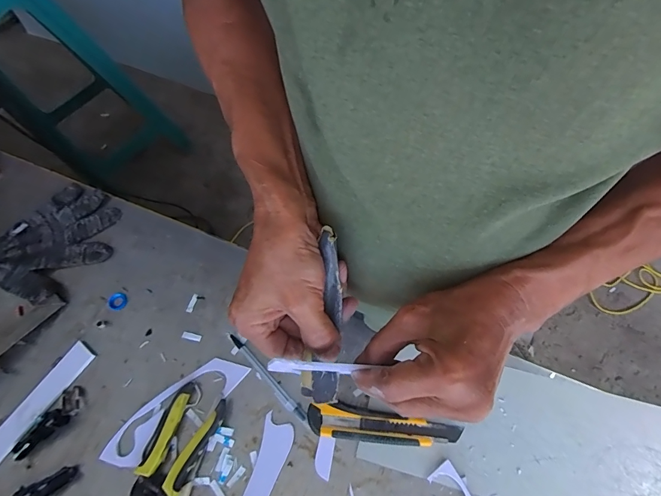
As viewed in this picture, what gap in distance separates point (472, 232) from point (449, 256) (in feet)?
0.08

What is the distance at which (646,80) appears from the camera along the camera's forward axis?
0.540 ft

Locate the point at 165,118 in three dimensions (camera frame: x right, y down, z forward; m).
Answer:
(-0.651, -0.518, 1.590)

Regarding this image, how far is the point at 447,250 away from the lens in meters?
0.26

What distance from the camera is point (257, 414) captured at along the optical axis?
453 millimetres

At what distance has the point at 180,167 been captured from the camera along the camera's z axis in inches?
60.64

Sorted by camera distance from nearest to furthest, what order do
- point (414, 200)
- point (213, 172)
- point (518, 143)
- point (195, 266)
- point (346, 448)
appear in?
point (518, 143) < point (414, 200) < point (346, 448) < point (195, 266) < point (213, 172)

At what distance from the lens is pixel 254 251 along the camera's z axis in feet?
0.89

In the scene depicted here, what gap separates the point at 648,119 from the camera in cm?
18.7

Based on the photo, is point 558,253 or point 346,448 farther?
point 346,448

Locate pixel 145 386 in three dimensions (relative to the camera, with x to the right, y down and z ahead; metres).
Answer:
(-0.222, 0.169, 0.486)

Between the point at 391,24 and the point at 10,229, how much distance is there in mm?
633

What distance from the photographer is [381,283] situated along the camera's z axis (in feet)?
0.94

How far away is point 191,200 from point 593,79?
59.55 inches

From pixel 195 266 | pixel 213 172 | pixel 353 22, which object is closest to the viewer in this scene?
pixel 353 22

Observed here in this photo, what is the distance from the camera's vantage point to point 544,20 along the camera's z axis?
0.15 meters

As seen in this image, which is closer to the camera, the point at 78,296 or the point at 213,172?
the point at 78,296

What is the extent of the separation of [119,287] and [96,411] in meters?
0.15

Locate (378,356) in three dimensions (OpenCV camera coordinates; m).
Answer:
(0.036, 0.079, 0.272)

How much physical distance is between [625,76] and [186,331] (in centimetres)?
50.2

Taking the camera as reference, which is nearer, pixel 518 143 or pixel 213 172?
pixel 518 143

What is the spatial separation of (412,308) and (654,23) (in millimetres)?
194

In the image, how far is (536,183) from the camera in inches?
8.92
